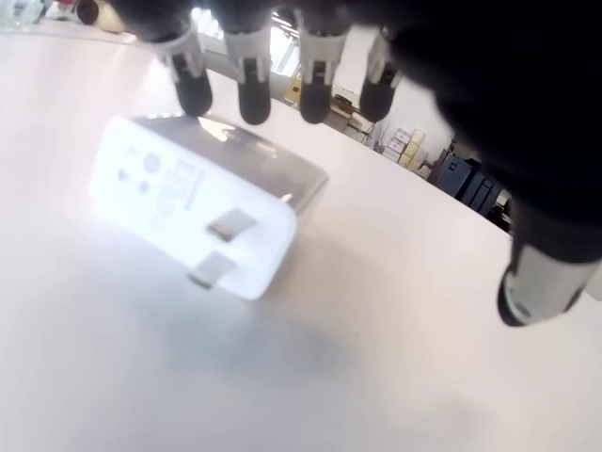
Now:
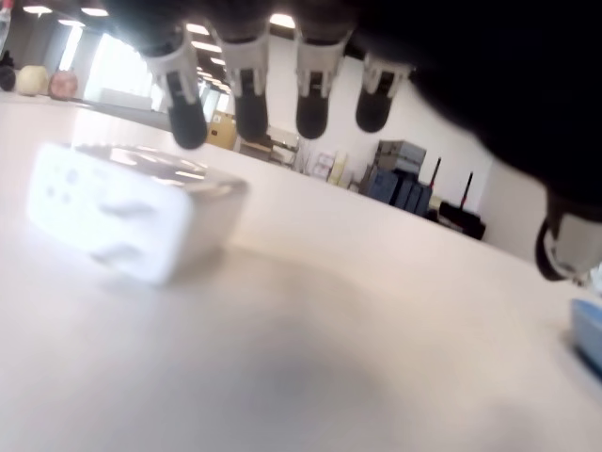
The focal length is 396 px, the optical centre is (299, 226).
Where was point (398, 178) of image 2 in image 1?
[471, 169]
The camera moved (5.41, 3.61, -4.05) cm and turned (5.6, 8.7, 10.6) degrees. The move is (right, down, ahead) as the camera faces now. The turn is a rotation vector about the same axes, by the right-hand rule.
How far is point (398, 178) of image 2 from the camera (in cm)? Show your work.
Same point in image 1: (471, 169)
Lens distortion: too large to triangulate
Depth ≈ 503.5 cm
